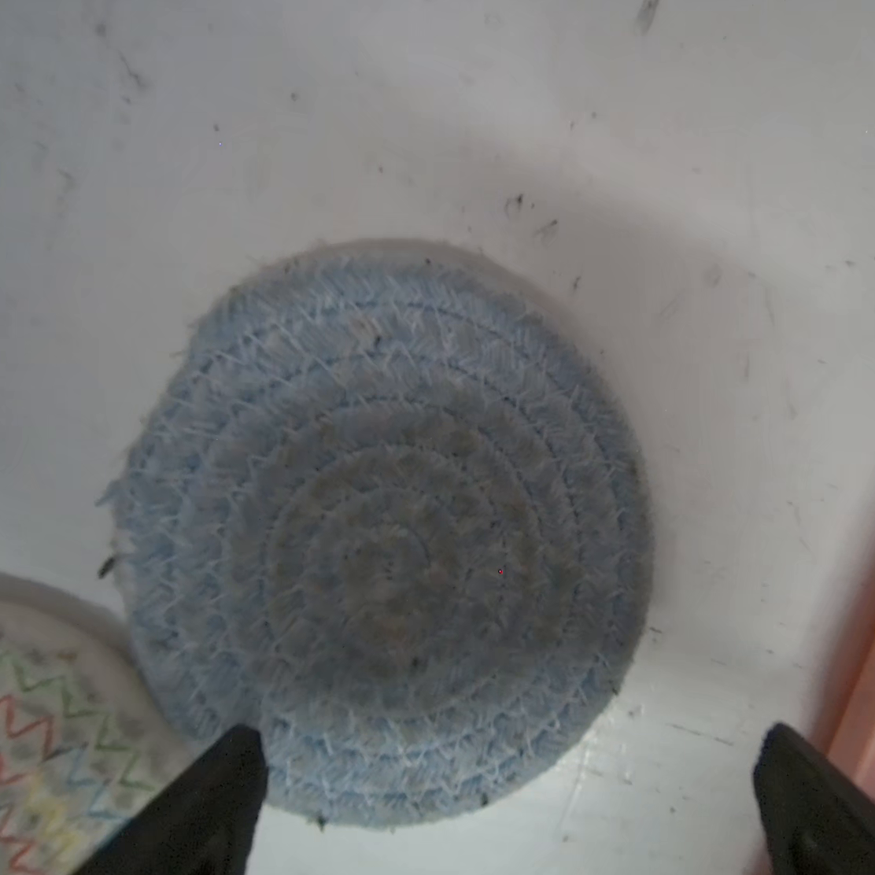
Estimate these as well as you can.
If the jaws kept going straight ahead, would they pass within 30 millimeters of the grey coaster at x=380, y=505? Answer yes or no. No.
Along the approach vector, what's the offset from the TCP to the grey coaster in mm? A rough figure will do. Answer in a sentence. Measured along the approach axis, the fingertips are short of the grey coaster by 24 millimeters.
